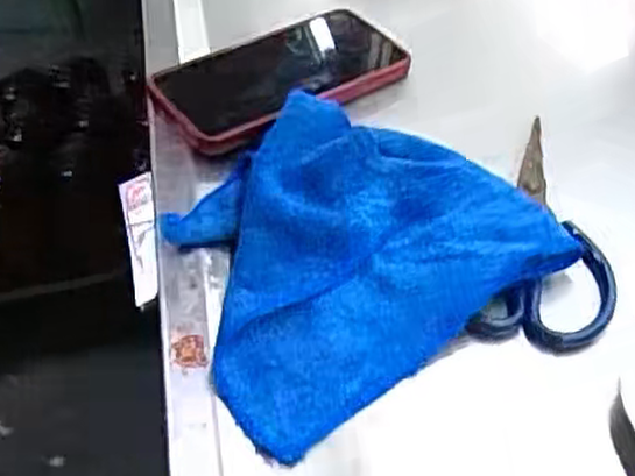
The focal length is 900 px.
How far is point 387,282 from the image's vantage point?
46.8 cm

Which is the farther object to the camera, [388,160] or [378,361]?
[388,160]

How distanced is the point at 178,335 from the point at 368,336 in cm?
9.5

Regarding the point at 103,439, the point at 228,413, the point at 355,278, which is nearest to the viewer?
the point at 228,413

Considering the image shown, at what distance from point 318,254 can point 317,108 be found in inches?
3.93

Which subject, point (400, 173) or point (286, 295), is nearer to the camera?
point (286, 295)

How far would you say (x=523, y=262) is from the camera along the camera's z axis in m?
0.463

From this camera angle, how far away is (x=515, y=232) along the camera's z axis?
0.480 m

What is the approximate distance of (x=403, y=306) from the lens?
45.9 centimetres

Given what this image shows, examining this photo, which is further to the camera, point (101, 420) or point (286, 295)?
point (101, 420)

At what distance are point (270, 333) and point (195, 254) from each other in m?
0.066

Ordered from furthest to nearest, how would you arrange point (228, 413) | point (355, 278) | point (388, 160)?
point (388, 160)
point (355, 278)
point (228, 413)

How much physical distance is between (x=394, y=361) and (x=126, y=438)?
0.843 m

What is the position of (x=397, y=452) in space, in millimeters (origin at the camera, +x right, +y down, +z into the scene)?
(37, 97, 412)

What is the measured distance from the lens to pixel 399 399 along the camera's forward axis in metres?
0.429

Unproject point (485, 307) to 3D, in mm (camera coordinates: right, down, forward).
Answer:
(83, 35, 446)

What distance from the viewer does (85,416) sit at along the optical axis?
1217 millimetres

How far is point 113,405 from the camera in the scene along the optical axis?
1217mm

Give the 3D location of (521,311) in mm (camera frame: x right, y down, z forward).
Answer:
(103, 37, 456)

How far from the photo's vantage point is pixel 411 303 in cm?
46.0

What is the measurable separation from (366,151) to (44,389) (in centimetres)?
85.2

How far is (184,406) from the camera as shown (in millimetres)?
424

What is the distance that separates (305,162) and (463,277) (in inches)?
4.43
